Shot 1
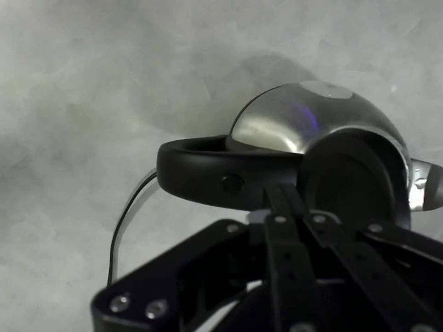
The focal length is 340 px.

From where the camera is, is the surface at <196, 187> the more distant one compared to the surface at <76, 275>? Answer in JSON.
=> {"estimate": false}
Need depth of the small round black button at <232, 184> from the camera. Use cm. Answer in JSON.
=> {"estimate_cm": 21.8}
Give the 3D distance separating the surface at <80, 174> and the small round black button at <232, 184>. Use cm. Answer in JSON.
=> {"estimate_cm": 31.2}
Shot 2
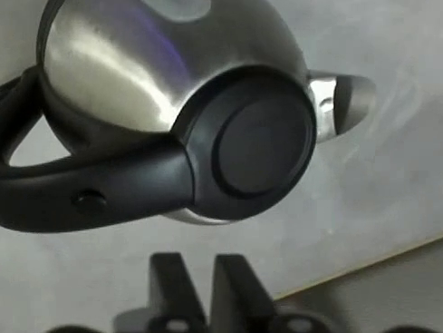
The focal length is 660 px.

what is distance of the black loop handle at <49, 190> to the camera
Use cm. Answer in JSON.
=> {"estimate_cm": 31.7}
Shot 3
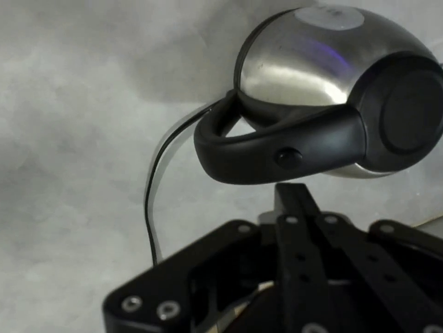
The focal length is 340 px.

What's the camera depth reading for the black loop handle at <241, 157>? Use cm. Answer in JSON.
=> {"estimate_cm": 22.3}
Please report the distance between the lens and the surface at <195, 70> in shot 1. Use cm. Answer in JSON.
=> {"estimate_cm": 42.7}
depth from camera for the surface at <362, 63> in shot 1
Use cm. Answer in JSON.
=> {"estimate_cm": 42.1}
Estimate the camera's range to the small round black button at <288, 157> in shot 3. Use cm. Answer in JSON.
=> {"estimate_cm": 21.9}
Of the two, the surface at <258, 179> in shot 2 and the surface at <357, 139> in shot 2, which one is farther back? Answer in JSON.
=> {"estimate": "surface at <357, 139> in shot 2"}
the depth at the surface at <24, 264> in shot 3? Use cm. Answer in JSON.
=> {"estimate_cm": 50.0}
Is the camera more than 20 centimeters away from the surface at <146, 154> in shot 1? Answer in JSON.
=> {"estimate": true}
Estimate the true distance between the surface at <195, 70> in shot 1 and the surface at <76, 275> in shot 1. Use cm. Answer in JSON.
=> {"estimate_cm": 33.8}
